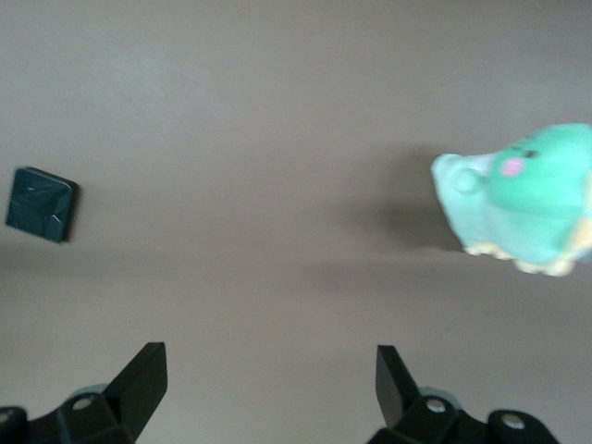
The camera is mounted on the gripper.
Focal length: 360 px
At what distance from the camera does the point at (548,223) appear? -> Maybe 298 millimetres.
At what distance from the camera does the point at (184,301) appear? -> Maybe 500 millimetres.
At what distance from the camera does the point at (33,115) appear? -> Maybe 447 millimetres.
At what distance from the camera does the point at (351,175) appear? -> Maybe 461 millimetres.
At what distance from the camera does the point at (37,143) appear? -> Maybe 454 millimetres.
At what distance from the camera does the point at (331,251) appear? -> Maybe 483 millimetres.
